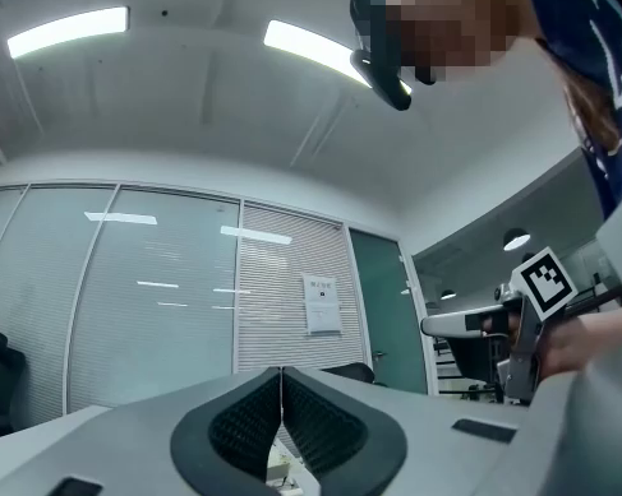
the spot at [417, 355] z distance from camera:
186 cm
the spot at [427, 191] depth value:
261 cm
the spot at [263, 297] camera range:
134 cm
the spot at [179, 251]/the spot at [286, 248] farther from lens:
the spot at [286, 248]
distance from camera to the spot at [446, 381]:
182 cm
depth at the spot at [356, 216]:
238 cm
